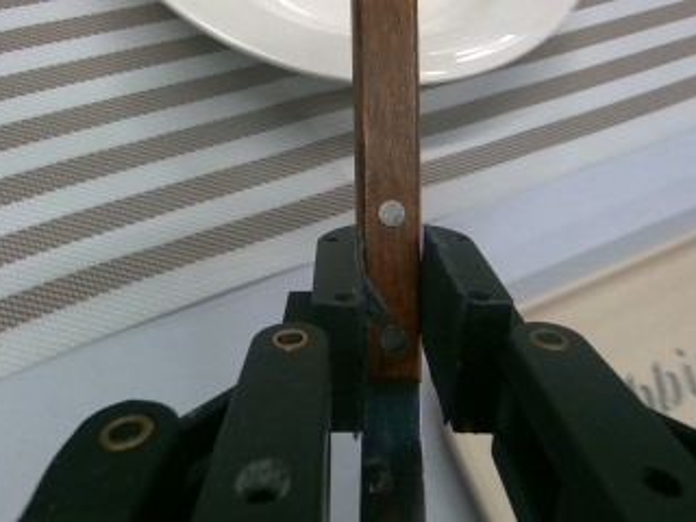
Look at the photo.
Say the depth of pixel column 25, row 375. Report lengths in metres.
0.151
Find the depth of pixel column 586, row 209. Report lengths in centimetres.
20.5
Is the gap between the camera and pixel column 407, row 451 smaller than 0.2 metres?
yes
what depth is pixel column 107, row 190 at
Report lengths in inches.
6.9
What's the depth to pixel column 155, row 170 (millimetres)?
181
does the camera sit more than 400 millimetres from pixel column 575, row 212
no
